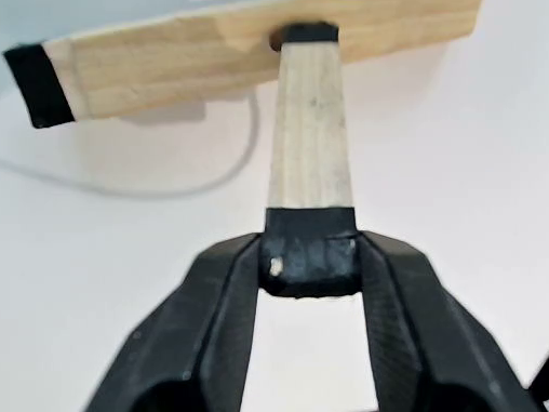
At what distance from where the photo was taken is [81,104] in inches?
6.07

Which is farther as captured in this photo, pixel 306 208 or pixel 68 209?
pixel 68 209

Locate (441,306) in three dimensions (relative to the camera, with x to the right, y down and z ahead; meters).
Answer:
(0.031, 0.019, 0.058)

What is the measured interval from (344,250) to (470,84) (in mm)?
186

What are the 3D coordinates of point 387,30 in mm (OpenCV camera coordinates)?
(57, -87, 167)

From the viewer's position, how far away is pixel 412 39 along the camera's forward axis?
172 mm

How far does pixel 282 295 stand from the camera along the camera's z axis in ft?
0.302

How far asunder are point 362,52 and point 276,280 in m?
0.135

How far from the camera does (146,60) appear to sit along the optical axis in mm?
154

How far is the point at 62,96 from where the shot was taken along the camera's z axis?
0.496ft

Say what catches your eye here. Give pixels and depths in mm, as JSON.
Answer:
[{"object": "loose leg", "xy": [253, 47], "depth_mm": 161}, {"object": "crossbar", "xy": [311, 130], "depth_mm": 110}]

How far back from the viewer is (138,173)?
195mm

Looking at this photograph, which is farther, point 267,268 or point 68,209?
point 68,209

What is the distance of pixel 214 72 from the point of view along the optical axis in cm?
16.3

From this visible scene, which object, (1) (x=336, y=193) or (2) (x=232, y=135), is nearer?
(1) (x=336, y=193)

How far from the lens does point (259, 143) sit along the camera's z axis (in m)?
0.202

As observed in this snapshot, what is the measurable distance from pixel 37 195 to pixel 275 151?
154 mm
